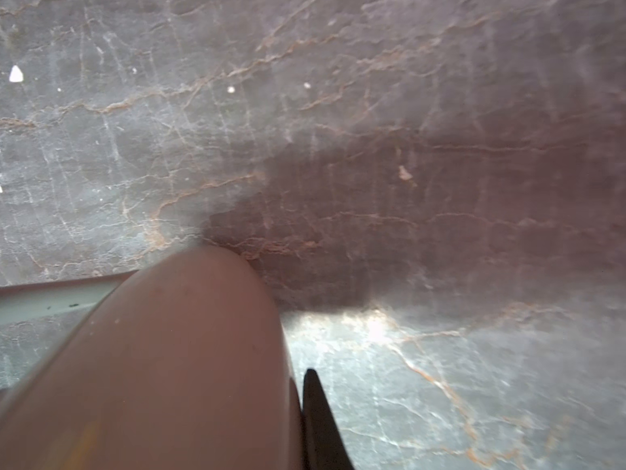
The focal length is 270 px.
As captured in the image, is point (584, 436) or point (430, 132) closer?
point (430, 132)

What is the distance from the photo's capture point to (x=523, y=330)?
148 millimetres

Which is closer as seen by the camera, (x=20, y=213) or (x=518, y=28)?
(x=518, y=28)

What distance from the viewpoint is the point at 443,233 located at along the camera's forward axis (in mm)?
142

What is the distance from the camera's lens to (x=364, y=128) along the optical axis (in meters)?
0.136

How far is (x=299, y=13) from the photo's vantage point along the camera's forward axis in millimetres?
129

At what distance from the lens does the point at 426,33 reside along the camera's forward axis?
129 mm

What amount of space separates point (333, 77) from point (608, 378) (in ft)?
0.632

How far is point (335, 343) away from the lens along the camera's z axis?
153 millimetres

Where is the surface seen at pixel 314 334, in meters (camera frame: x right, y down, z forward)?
(0.000, 0.051, 0.153)

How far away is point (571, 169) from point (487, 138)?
39 millimetres

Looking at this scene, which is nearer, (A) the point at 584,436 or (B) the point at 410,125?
(B) the point at 410,125

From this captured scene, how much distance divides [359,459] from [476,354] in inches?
3.43

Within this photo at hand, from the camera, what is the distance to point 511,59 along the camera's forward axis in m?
0.129

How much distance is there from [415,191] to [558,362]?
0.108 meters

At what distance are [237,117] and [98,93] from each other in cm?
8.0

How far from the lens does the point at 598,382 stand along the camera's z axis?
15.1 cm

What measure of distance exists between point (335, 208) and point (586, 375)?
0.146m

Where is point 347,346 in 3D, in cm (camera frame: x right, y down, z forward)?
(1.8, 5.7, 15.3)

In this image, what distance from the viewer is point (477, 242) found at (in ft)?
0.466

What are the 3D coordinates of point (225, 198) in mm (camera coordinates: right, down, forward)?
(-48, -19, 143)
